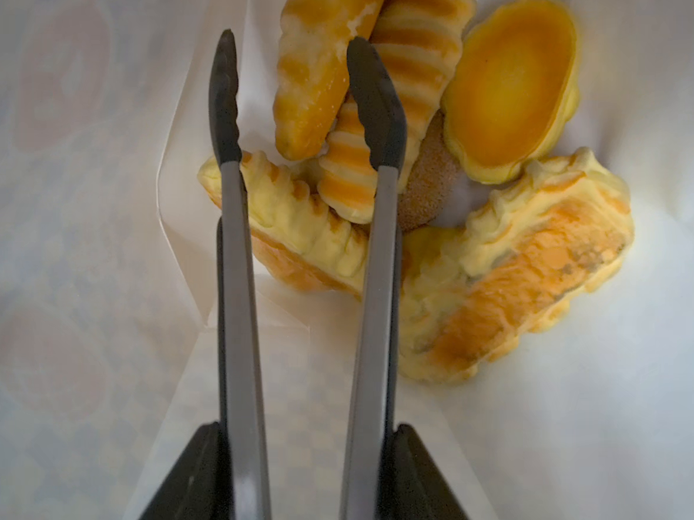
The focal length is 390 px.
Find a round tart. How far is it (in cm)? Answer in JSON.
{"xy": [512, 85], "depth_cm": 18.8}
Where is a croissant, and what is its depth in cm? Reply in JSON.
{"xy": [295, 225], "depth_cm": 20.1}
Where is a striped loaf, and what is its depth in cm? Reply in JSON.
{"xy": [416, 43], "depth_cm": 18.8}
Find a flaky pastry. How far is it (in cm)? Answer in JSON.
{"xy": [527, 261], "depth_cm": 16.7}
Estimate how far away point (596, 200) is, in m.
0.158
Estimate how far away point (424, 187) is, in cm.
21.9
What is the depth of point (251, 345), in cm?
8.9
